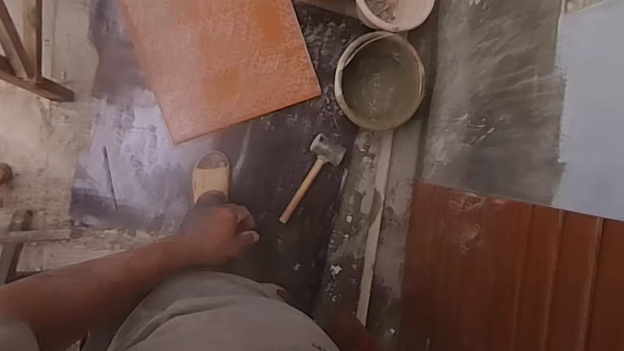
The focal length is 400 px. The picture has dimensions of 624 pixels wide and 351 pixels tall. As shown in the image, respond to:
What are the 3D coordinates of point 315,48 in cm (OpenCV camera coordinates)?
(1.1, -41.5, 130.7)

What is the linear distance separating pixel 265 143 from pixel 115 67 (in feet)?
1.655

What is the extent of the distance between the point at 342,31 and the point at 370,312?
3.141ft

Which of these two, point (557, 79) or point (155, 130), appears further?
point (155, 130)

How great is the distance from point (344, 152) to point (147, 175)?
62.9cm

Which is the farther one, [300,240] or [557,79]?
[300,240]

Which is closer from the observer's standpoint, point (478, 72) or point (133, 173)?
point (478, 72)

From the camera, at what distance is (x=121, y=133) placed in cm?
122.8

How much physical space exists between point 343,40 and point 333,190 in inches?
19.58

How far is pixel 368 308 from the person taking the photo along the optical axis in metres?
1.393

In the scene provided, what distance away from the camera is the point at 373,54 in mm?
1275

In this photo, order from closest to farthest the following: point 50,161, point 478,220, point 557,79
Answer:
point 557,79, point 478,220, point 50,161

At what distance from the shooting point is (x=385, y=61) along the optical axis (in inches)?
50.08

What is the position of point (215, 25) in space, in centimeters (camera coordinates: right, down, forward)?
(-29.7, -46.0, 122.9)

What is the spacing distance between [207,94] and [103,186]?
0.426 meters

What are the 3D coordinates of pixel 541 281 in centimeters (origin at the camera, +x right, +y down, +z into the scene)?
(47.0, 21.6, 82.0)

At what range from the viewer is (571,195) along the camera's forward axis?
78.7 centimetres

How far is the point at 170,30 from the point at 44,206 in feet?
2.128

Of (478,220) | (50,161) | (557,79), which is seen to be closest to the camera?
(557,79)

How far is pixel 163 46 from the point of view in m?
1.209

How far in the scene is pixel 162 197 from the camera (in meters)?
1.271

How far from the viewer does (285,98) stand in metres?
1.289

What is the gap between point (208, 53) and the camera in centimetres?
123.0
